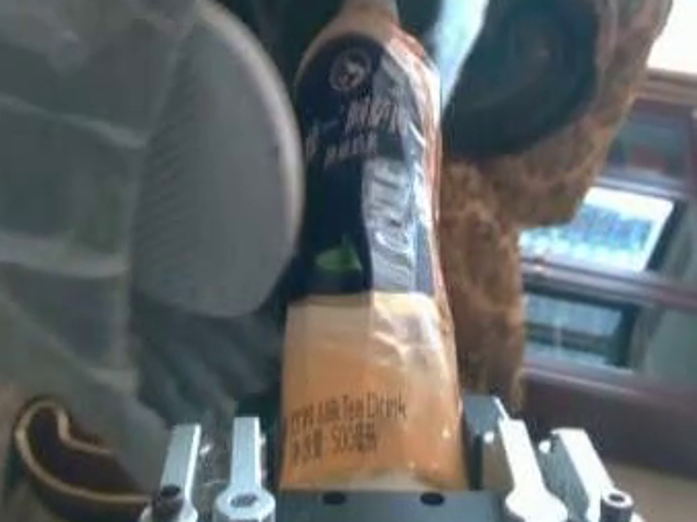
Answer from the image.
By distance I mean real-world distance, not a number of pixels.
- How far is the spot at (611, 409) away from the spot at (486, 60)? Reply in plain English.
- The spot at (611, 409) and the spot at (486, 60) are 2.17 m apart.
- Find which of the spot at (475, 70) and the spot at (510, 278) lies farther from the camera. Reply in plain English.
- In terms of distance to the camera, between the spot at (475, 70) and the spot at (510, 278) the larger belongs to the spot at (510, 278).
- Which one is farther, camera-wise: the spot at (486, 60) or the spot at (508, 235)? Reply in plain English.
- Depth comparison of the spot at (486, 60) and the spot at (508, 235): the farther is the spot at (508, 235).
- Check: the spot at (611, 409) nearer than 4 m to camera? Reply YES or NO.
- YES.
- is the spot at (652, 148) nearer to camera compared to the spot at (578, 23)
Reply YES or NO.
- NO.
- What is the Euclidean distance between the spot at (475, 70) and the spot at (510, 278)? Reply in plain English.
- Straight-line distance, the spot at (475, 70) to the spot at (510, 278): 0.76 m.
